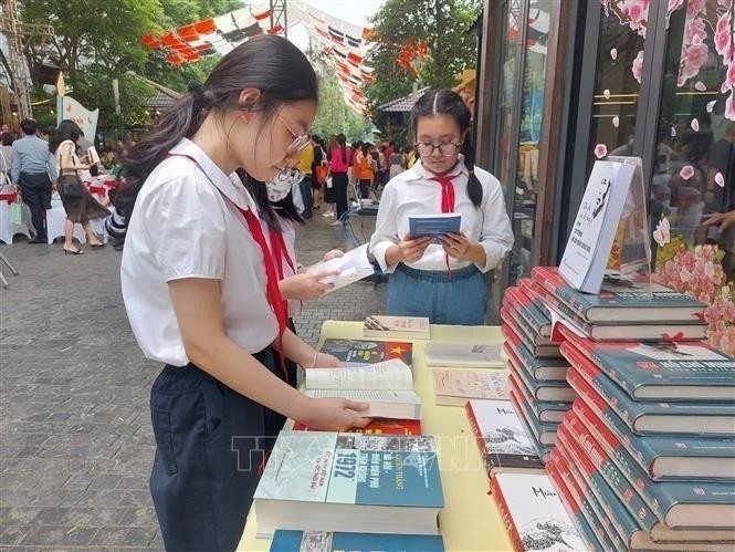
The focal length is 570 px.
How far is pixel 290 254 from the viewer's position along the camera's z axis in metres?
1.57

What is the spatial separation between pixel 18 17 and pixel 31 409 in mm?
18415

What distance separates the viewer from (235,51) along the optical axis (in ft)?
3.86

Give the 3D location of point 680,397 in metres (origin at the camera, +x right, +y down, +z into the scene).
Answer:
(0.45, 0.18, 0.83)

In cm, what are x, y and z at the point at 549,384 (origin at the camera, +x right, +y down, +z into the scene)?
(37, 22, 117)

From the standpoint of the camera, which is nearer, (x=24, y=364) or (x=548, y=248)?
(x=548, y=248)

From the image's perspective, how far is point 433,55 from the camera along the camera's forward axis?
10.9 m

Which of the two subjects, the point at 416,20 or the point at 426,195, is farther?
the point at 416,20

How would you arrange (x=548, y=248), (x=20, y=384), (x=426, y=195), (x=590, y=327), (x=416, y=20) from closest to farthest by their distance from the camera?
(x=590, y=327)
(x=426, y=195)
(x=548, y=248)
(x=20, y=384)
(x=416, y=20)

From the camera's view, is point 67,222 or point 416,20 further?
point 416,20

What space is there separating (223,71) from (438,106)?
107cm

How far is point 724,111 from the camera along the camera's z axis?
163 cm

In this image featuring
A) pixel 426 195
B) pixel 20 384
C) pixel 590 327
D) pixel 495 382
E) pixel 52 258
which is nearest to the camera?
pixel 590 327

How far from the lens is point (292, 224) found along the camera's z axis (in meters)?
1.71

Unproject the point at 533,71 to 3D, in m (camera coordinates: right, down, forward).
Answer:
(1.07, -1.33, 3.69)

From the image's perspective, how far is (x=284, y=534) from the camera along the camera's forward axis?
3.19ft

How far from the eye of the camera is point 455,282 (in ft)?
7.23

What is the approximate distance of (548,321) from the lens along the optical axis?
115 centimetres

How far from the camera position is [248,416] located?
1.25 metres

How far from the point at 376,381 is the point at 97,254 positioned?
7535 mm

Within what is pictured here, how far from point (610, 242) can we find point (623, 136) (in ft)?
4.98

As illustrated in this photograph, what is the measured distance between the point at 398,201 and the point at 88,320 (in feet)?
13.2

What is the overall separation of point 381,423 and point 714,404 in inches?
27.4
